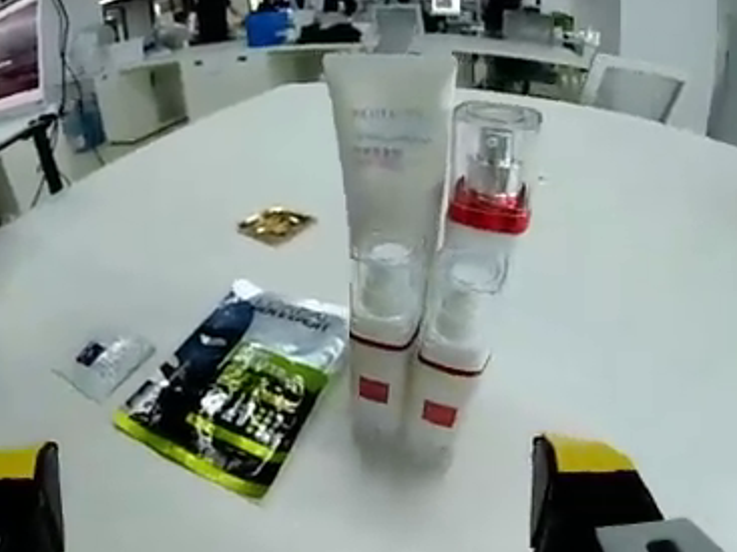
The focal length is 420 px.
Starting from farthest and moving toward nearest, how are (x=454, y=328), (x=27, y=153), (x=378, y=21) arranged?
(x=378, y=21), (x=27, y=153), (x=454, y=328)

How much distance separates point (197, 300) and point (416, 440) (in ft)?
0.73

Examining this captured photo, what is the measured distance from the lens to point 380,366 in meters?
0.18

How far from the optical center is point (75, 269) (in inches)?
14.67

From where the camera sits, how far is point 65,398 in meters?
0.24

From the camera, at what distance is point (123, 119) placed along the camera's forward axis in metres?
3.08

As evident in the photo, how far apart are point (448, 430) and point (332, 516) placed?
0.240 ft

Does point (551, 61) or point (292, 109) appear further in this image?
point (551, 61)

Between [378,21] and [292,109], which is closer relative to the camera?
[292,109]

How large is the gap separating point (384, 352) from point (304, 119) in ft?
2.32

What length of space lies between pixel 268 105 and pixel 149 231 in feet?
1.98

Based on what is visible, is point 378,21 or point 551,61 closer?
point 551,61

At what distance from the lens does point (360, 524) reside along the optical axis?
0.19 m

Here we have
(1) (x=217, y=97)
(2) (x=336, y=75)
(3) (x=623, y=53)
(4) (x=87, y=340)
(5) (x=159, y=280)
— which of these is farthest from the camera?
(1) (x=217, y=97)

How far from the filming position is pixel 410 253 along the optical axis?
168mm

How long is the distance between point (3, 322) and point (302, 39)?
2682mm

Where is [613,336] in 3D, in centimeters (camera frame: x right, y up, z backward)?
(19.2, -4.7, -28.9)

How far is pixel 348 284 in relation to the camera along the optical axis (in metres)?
0.35

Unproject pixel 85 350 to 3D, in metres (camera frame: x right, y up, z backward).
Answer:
(-0.219, -0.062, -0.277)

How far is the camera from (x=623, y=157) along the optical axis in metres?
0.62

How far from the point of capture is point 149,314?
318mm

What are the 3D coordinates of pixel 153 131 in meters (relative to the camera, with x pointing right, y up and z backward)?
(-1.918, 1.325, -3.350)

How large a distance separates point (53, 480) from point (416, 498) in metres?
0.17
